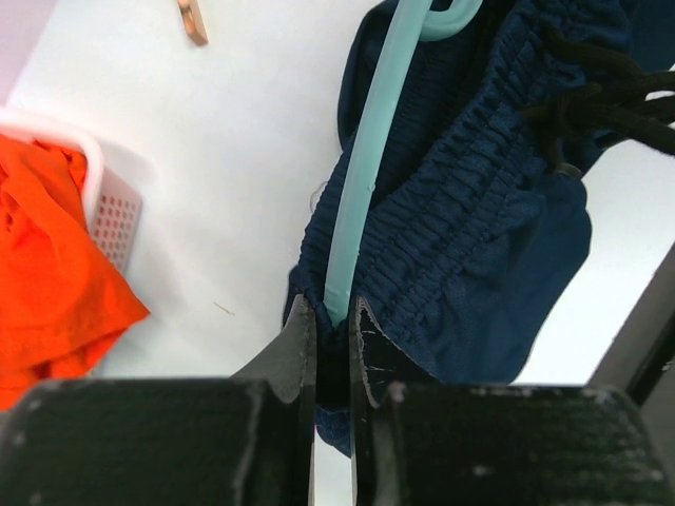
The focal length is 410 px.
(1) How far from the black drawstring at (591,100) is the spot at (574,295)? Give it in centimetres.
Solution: Around 24.7 centimetres.
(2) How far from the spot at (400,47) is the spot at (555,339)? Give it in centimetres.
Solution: Around 31.5 centimetres.
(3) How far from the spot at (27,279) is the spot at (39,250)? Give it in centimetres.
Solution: Around 2.2 centimetres.
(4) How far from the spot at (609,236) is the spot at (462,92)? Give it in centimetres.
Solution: Around 25.3 centimetres.
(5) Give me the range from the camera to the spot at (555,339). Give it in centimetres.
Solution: Somewhere near 34.7 centimetres.
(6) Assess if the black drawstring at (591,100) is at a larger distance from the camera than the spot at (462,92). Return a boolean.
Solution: False
